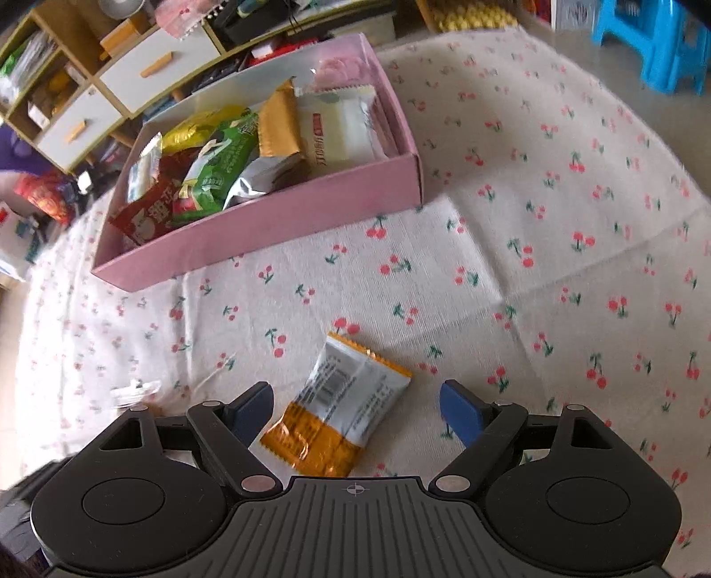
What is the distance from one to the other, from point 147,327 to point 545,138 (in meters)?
0.326

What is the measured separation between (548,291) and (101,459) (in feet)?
0.642

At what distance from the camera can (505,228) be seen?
0.176 metres

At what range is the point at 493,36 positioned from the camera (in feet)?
0.791

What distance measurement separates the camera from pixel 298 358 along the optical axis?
0.181m

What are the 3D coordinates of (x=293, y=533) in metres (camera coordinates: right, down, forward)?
(-0.010, 0.037, 0.044)

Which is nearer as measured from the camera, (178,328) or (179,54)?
(178,328)

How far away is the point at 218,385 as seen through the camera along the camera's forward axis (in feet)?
0.612

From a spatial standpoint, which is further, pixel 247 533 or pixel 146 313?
pixel 146 313

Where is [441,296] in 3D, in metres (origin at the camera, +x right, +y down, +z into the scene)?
(0.045, -0.005, 0.173)

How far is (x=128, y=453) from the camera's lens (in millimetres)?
57

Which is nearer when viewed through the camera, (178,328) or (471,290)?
(471,290)

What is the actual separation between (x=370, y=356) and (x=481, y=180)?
13.1 cm

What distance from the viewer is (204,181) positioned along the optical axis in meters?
0.187

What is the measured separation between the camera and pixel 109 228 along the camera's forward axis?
0.711 ft

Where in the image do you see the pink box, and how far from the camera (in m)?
(266,226), 0.194 m

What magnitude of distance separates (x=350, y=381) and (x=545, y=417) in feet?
0.315

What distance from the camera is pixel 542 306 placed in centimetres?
15.5
